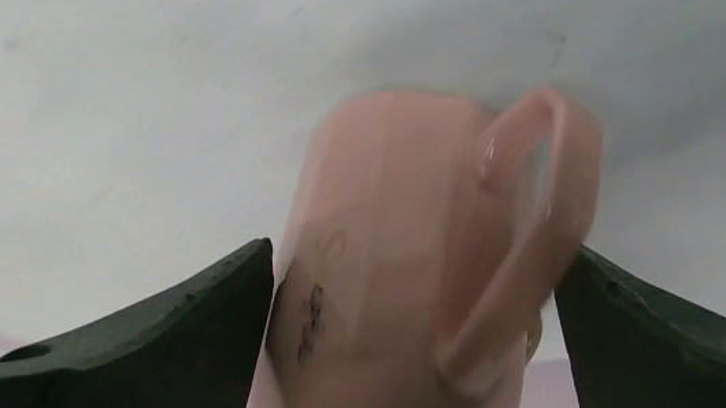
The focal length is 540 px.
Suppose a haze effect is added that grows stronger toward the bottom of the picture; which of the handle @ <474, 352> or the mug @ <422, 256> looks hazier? the handle
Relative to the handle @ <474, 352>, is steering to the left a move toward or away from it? away from
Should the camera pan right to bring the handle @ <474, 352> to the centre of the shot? yes
